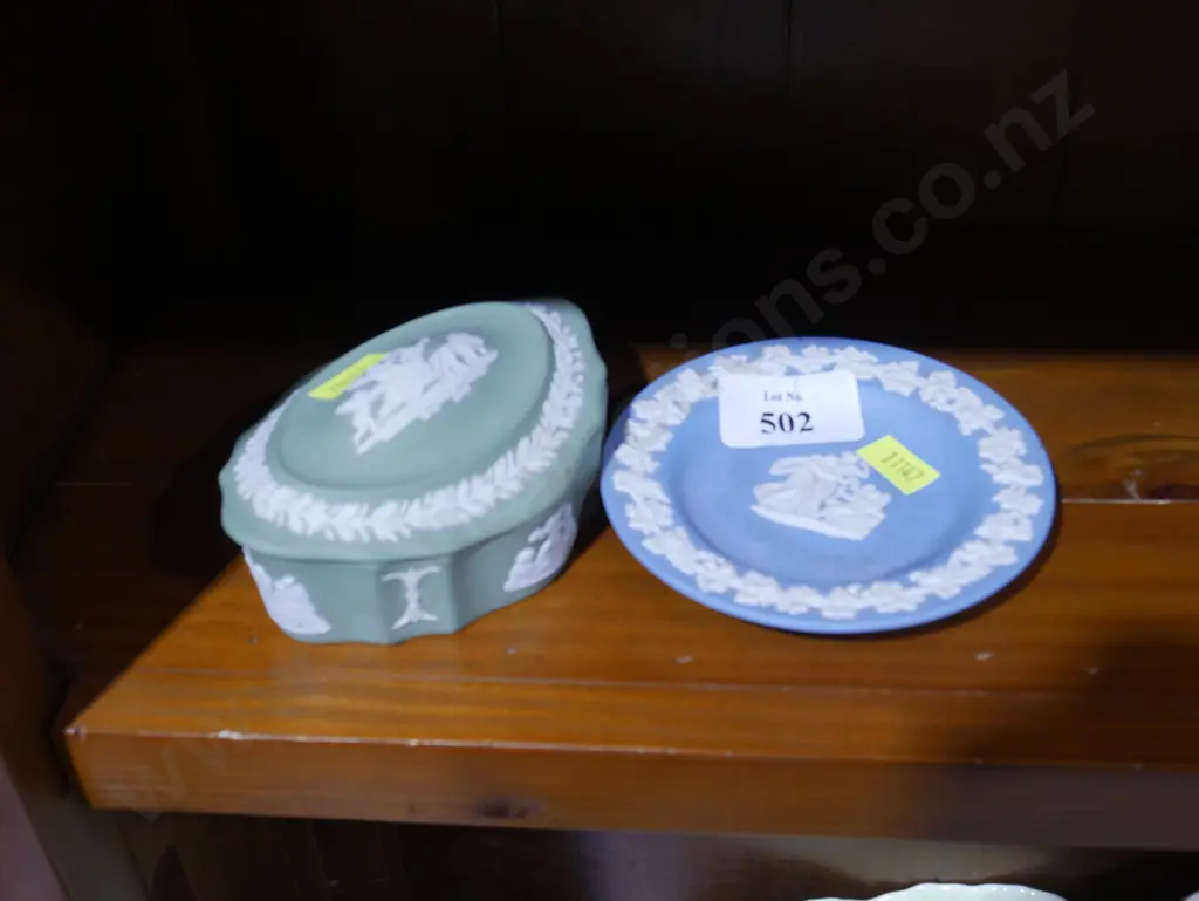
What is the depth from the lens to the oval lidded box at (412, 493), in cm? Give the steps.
Opposite edges: (219, 473), (598, 470)
True size across the line of sight ≈ 9.8 cm
Size in the image = √((598 − 219)² + (473 − 470)²) = 379 px
Focal length ≈ 1530 px
Depth = focal length × true size / size in the image = 1530 × 9.8 / 379 = 39.6 cm
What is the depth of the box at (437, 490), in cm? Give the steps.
Opposite edges: (222, 471), (599, 471)
True size across the line of sight ≈ 9.7 cm
Size in the image = 599 − 222 = 377 px
Depth = focal length × true size / size in the image = 1530 × 9.7 / 377 = 39.4 cm
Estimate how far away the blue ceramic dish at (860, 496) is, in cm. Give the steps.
Opposite edges: (602, 462), (1058, 504)
True size across the line of sight ≈ 11.8 cm
Size in the image = √((1058 − 602)² + (504 − 462)²) = 458 px
Depth = focal length × true size / size in the image = 1530 × 11.8 / 458 = 39.4 cm
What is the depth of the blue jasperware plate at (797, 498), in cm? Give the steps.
Opposite edges: (600, 487), (1056, 487)
True size across the line of sight ≈ 11.8 cm
Size in the image = 1056 − 600 = 456 px
Depth = focal length × true size / size in the image = 1530 × 11.8 / 456 = 39.6 cm
